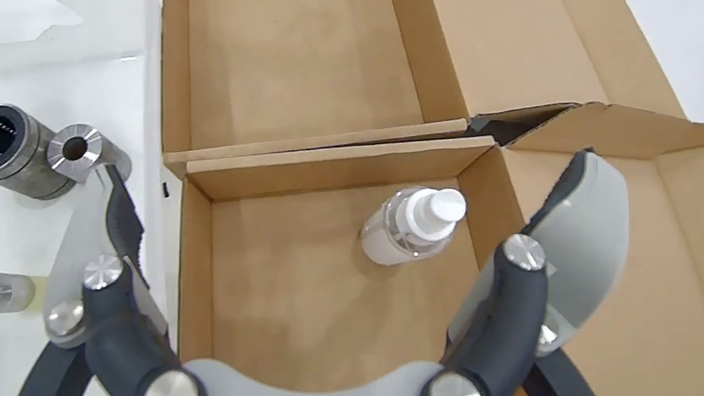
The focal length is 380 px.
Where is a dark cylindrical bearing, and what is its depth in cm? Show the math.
Position in the image: (15, 162)
Edges: (4, 186), (31, 116)
Size in pixels = √((31 − 4)² + (186 − 116)²) = 75 px
Real size ≈ 5.2 cm
Distance = focal length × real size / size in pixels = 380 × 5.2 / 75 = 26.3 cm
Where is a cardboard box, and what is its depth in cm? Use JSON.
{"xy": [689, 355], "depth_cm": 26.6}
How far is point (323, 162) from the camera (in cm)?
25.8
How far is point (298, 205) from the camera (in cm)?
30.8
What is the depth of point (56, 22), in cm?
30.2
